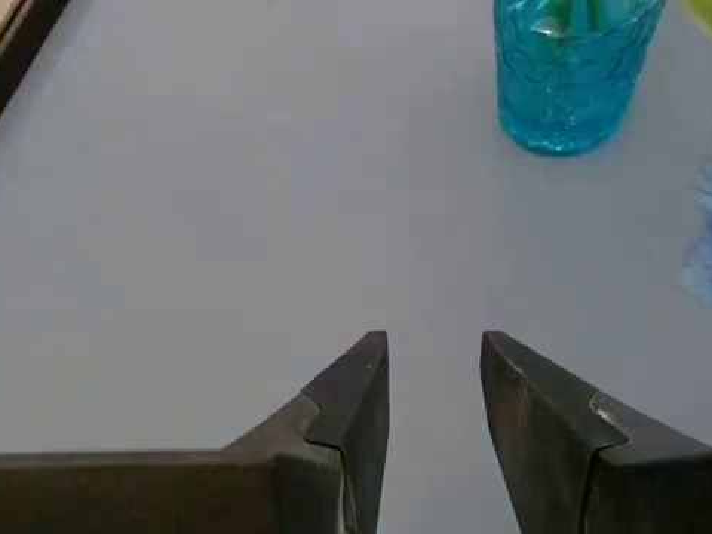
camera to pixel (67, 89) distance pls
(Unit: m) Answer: approximately 0.363 m
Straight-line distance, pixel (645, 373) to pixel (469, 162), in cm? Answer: approximately 13.4 cm
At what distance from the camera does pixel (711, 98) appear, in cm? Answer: approximately 22.8 cm
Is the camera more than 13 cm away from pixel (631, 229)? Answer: yes
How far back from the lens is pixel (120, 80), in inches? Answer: approximately 13.8 in
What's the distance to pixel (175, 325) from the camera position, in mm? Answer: approximately 276 mm
